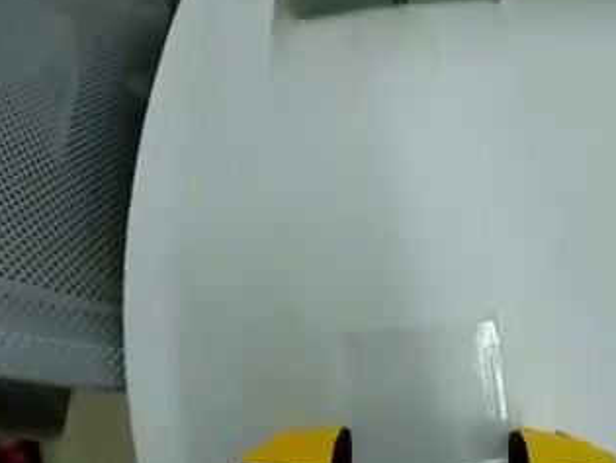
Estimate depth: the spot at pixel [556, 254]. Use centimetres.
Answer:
The camera is 12cm from the spot at pixel [556, 254].
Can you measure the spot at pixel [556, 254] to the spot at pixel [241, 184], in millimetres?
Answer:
Around 121mm.
